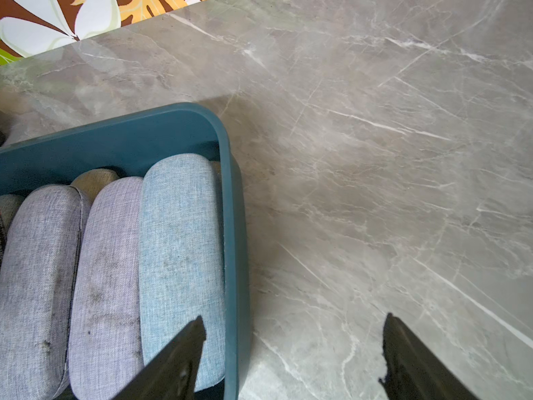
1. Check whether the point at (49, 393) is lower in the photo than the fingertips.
yes
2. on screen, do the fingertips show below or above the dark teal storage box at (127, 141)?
below
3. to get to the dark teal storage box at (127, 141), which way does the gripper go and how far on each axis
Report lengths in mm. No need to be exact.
161 millimetres left, 37 millimetres up and 164 millimetres forward
